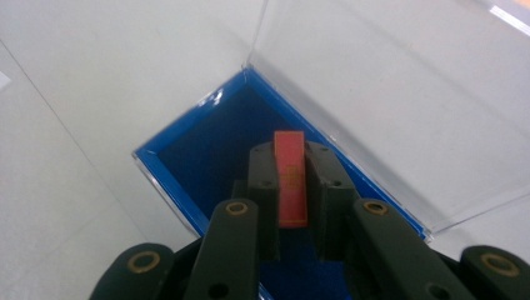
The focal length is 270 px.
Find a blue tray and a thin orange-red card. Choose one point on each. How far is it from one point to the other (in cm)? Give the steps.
Blue tray: at (188, 141), depth ≈ 14.9 cm
Thin orange-red card: at (290, 179), depth ≈ 9.5 cm
Offset across the image ≈ 5.3 cm
Depth offset = 14.9 - 9.5 = 5.4 cm
Total distance = √(offset across the image² + depth offset²) = √(5.3² + 5.4²) = 7.6 cm
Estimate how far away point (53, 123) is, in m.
0.171
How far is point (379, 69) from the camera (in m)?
0.182
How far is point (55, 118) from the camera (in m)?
0.172
